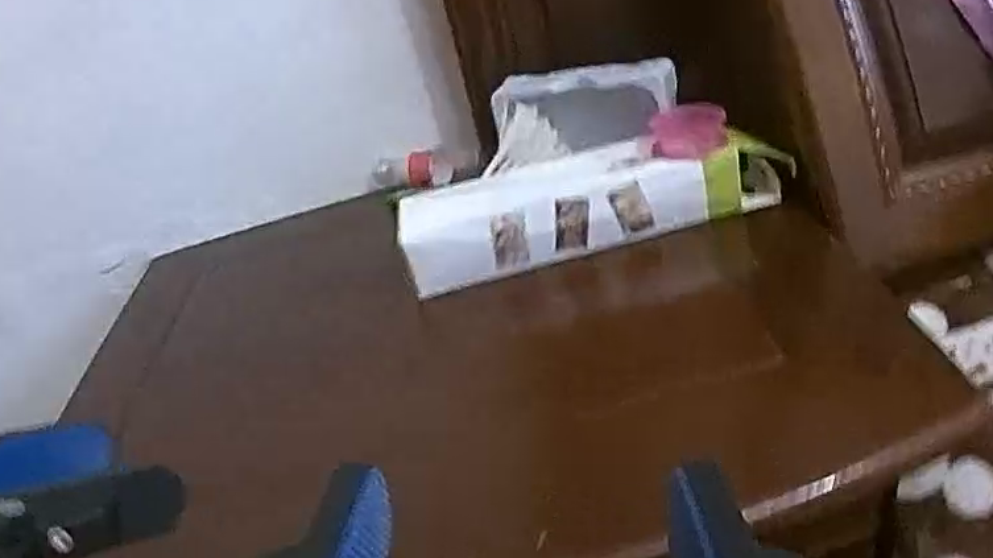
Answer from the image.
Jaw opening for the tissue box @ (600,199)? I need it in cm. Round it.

6 centimetres

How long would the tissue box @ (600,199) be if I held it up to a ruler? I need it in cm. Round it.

22 centimetres

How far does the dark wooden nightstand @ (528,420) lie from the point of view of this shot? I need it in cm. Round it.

33 centimetres

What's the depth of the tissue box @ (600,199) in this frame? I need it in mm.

429 millimetres

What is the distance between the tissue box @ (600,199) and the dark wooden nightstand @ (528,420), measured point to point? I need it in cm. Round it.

14 centimetres

